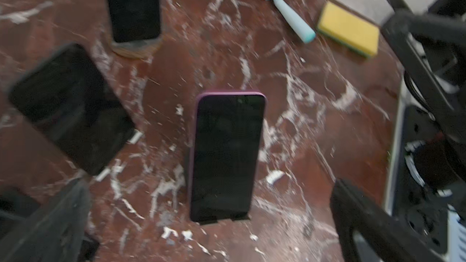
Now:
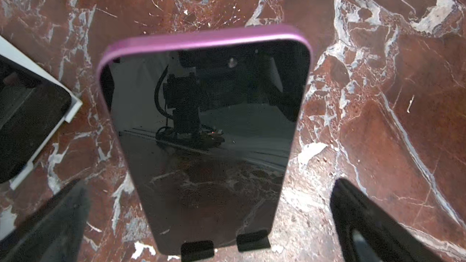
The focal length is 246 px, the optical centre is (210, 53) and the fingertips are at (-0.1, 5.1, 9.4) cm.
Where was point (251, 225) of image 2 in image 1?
[237, 209]
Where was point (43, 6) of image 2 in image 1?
[115, 74]
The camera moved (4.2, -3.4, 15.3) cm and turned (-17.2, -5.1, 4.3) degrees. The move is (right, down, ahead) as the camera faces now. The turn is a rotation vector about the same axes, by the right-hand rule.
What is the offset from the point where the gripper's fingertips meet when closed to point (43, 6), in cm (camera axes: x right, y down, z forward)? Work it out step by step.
In image 1: (115, 74)
Lens distortion: small
Corrected for the turn = (115, 74) rotated by (17.2, 5.1, -4.3) degrees = (137, 6)
Shift in x = 137 - 43 = 94 px
Pixels from centre = 137 - 210 = -73 px
Depth = (focal length * move right - pixels from centre * move ahead) / shift = (246 * 4.2 - (-73) * 15.3) / 94 = (1033.2 - (-1116.9)) / 94 = 2150.1 / 94 = 22.9 cm
Right of the camera: about -15.7 cm
Down from the camera: about -4.1 cm
From the fingertips = (right, down, depth) - fingertips = (-15.7, -4.1, 22.9) - (-0.1, 5.1, 9.4) = (-15.6, -9.2, 13.5) cm
If I closed now, would that point be between the fingertips? no
